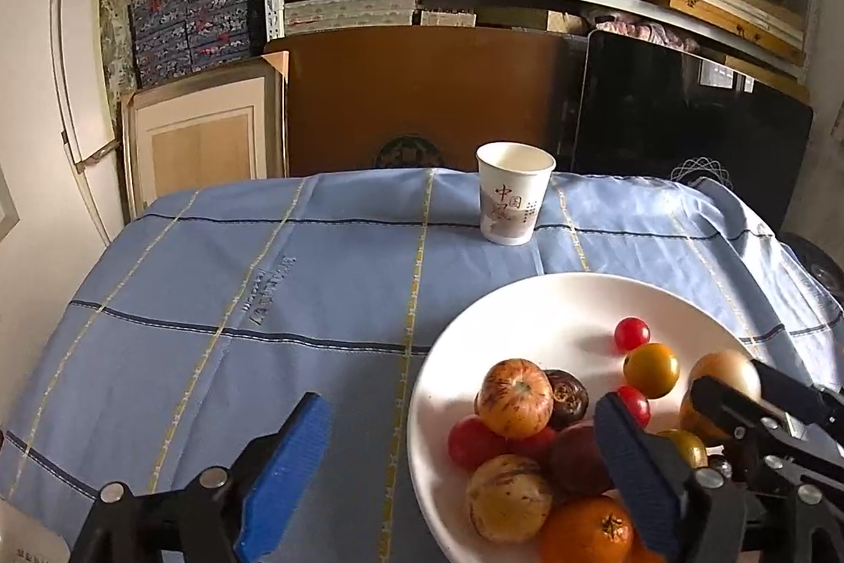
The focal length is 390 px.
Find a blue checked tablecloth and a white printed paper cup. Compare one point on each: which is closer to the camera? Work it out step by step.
Blue checked tablecloth: at (212, 323), depth ≈ 28.2 cm
White printed paper cup: at (512, 191), depth ≈ 34.0 cm
Compare the depths: 28.2 < 34.0
Closer: blue checked tablecloth
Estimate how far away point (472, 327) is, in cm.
25.0
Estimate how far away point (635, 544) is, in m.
0.152
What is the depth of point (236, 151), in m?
0.999
